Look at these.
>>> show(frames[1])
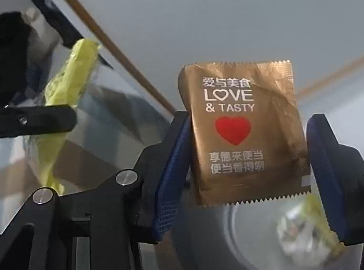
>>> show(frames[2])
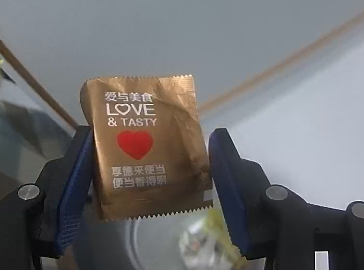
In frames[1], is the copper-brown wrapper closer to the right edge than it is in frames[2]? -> yes
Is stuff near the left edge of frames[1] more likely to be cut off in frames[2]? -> yes
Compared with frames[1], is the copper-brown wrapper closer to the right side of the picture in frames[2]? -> no
